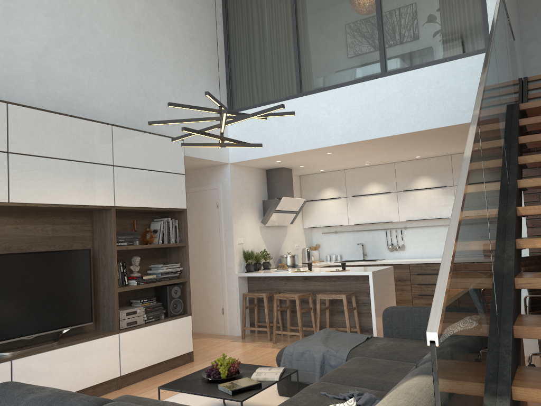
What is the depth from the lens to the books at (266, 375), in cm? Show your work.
Opposite edges: (252, 374), (282, 374)
True size across the view ≈ 20.8 cm
Size in pixels = 282 − 252 = 30 px
Focal length ≈ 470 px
Depth = focal length × true size / size in pixels = 470 × 20.8 / 30 = 325.9 cm
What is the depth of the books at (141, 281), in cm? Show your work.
Opposite edges: (128, 281), (159, 281)
True size across the view ≈ 32.4 cm
Size in pixels = 159 − 128 = 31 px
Depth = focal length × true size / size in pixels = 470 × 32.4 / 31 = 491.2 cm
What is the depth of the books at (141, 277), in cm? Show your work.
Opposite edges: (128, 277), (157, 278)
True size across the view ≈ 30.0 cm
Size in pixels = √((157 − 128)² + (278 − 277)²) = 29 px
Depth = focal length × true size / size in pixels = 470 × 30.0 / 29 = 486.2 cm
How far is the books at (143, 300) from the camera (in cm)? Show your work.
Opposite edges: (130, 300), (156, 299)
True size across the view ≈ 27.0 cm
Size in pixels = √((156 − 130)² + (300 − 299)²) = 26 px
Depth = focal length × true size / size in pixels = 470 × 27.0 / 26 = 488.1 cm
